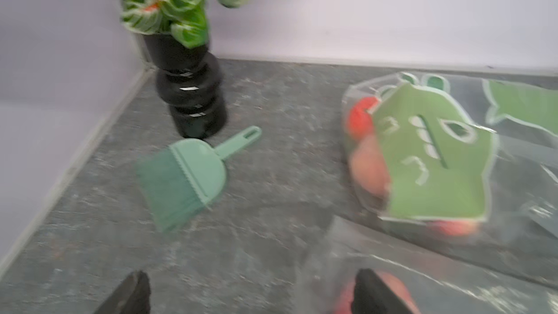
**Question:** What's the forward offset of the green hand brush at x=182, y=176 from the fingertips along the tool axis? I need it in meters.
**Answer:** 0.288

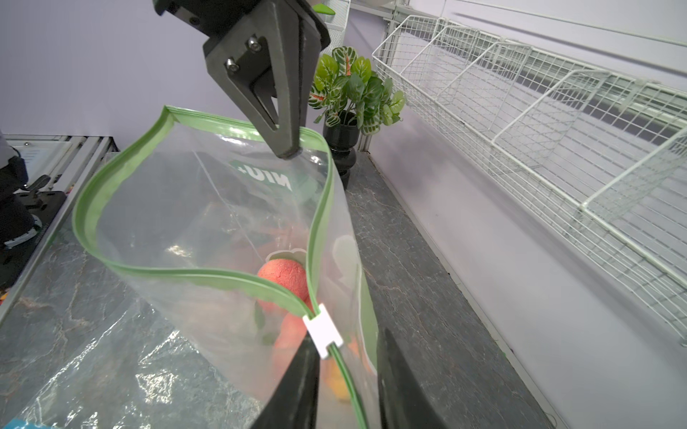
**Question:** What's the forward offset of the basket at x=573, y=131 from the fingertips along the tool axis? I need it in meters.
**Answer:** 0.282

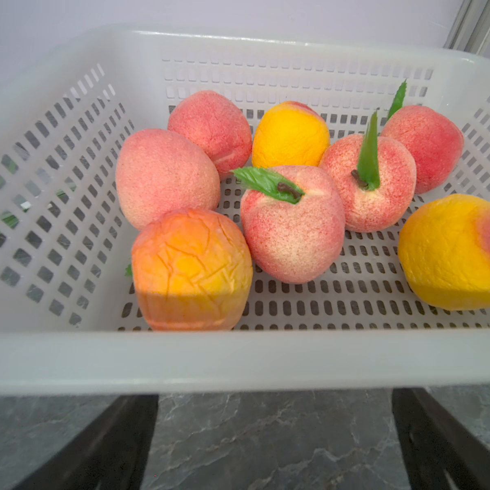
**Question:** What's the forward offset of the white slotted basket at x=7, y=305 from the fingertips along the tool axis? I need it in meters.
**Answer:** 0.031

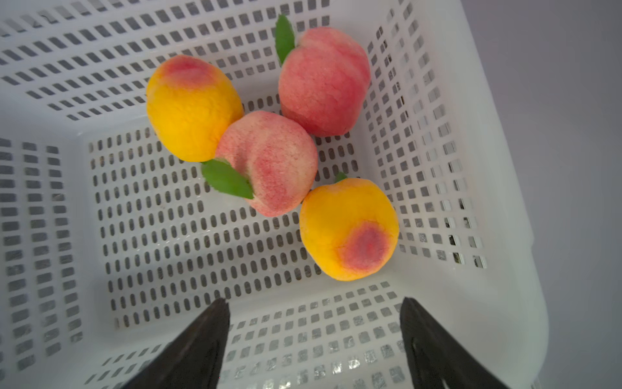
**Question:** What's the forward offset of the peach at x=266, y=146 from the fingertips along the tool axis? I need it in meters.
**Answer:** 0.074

